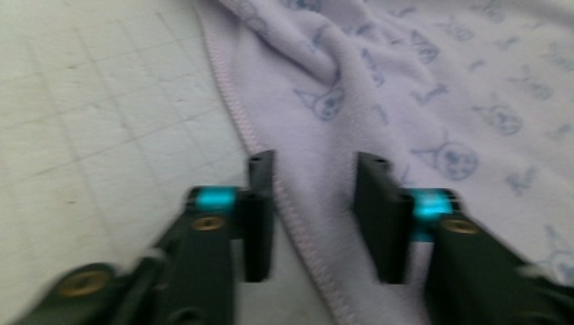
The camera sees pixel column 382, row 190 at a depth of 7.7cm.
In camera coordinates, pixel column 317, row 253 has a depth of 10.1cm.
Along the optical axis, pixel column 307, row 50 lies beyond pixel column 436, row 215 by 6.5cm.
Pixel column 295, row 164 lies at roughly 10.2cm from the camera.
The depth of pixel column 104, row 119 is 11.5cm.
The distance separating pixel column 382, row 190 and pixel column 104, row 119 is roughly 10.7cm.
